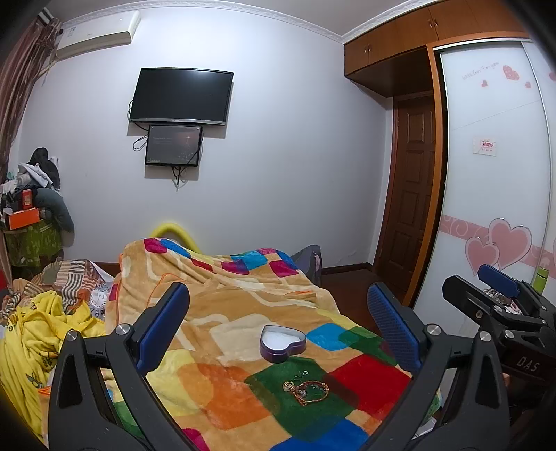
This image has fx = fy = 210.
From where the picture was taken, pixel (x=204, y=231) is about 156.7cm away.
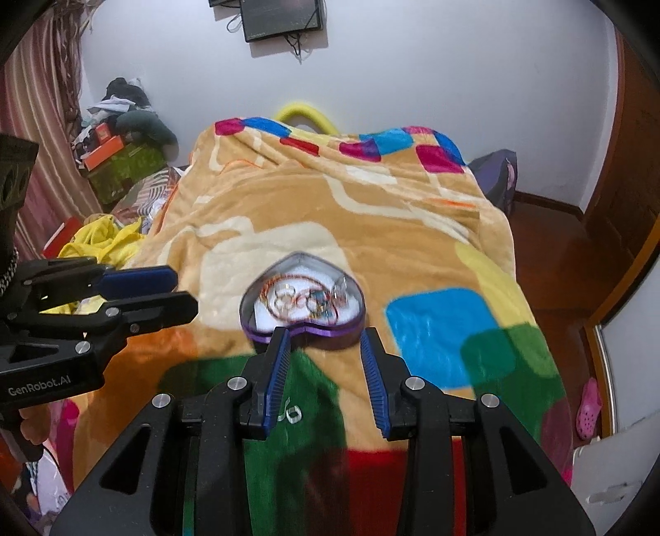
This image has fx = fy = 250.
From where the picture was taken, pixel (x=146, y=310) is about 10.2cm away.
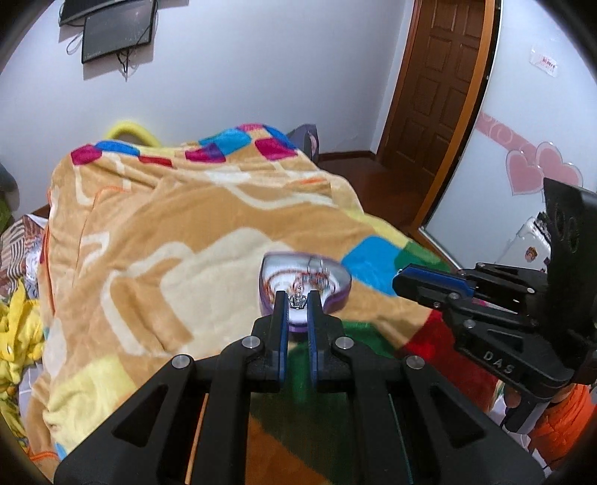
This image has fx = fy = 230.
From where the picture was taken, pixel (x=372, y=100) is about 167.1cm away.
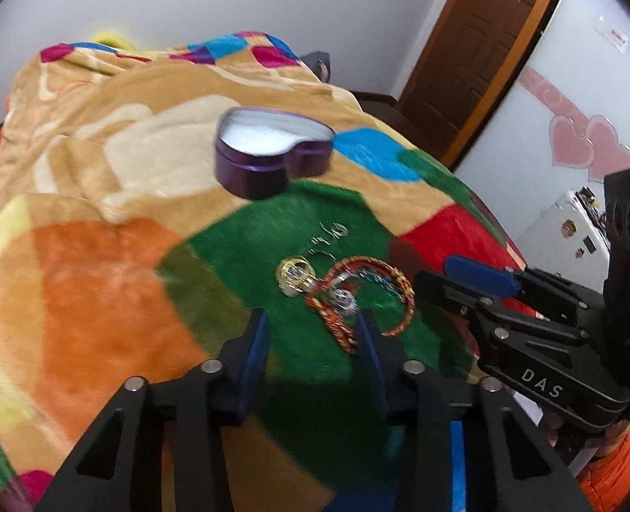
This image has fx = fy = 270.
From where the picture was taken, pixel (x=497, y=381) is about 6.3cm away.
